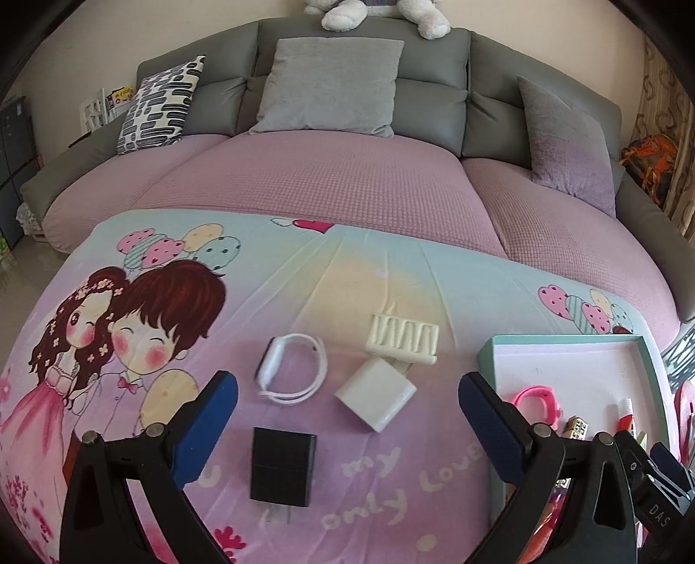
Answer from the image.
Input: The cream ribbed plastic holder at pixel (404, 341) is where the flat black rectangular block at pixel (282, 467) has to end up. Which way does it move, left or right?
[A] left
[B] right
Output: B
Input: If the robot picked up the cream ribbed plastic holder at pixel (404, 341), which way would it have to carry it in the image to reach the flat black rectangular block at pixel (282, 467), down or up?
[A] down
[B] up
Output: A
